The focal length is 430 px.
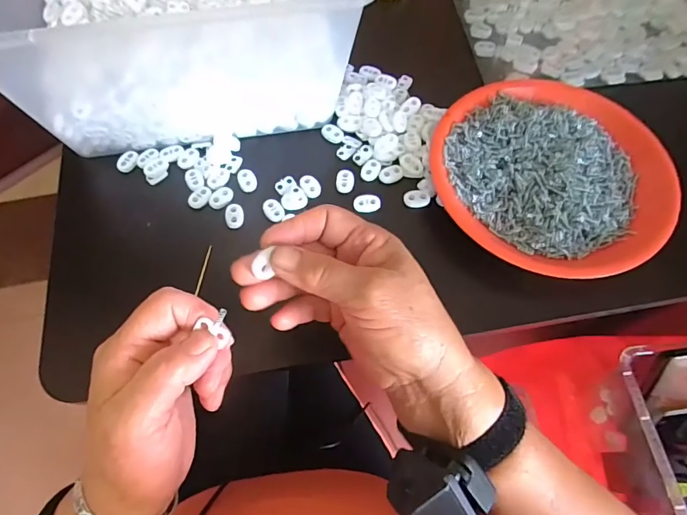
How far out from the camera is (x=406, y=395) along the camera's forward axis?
249 mm

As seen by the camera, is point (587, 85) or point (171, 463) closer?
point (171, 463)

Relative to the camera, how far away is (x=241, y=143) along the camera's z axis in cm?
40.1

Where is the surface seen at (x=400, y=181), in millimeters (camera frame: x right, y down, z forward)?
(50, -68, 390)

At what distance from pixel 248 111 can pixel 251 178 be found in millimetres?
66

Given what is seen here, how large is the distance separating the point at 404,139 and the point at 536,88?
0.436 feet

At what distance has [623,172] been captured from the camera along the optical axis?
0.383m

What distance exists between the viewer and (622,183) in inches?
14.90

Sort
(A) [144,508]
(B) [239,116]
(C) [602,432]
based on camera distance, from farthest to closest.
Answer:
(C) [602,432]
(B) [239,116]
(A) [144,508]

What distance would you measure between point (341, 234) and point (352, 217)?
1.2cm

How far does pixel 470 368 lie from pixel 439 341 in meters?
0.025

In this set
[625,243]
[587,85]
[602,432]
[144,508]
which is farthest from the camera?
[602,432]

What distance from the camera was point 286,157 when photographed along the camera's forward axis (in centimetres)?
40.3

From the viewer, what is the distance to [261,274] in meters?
0.244

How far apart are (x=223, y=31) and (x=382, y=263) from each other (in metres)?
0.248

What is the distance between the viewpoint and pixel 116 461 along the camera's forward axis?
7.31 inches

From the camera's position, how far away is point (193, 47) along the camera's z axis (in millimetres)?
343

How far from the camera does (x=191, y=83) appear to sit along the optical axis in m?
0.354

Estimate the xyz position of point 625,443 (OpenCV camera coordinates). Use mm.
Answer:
(356, 236, 573)

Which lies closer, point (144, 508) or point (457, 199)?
point (144, 508)

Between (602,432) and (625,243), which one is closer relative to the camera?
(625,243)

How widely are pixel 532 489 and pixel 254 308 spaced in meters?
0.184

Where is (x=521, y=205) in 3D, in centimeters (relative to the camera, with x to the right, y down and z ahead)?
(14.7, -4.3, 36.9)
